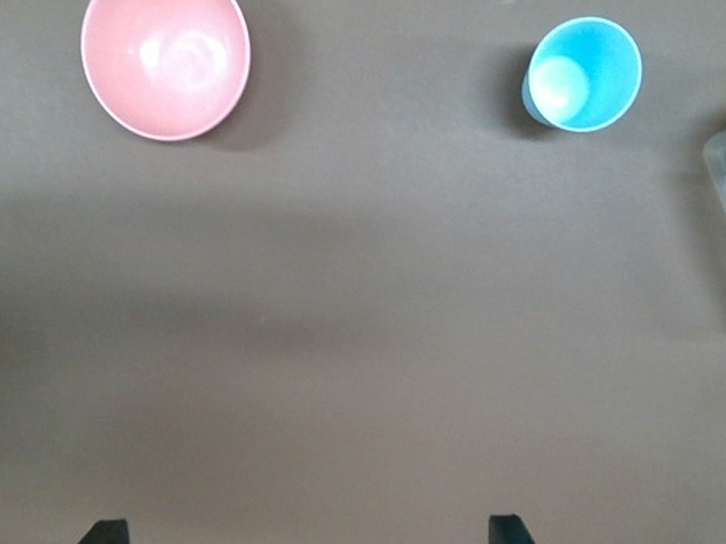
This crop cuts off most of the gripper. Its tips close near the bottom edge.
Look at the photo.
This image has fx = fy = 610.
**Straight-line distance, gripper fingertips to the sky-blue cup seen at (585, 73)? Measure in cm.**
44.8 centimeters

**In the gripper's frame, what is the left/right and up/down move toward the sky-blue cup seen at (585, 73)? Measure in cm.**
right by 20.0 centimeters, up by 20.5 centimeters

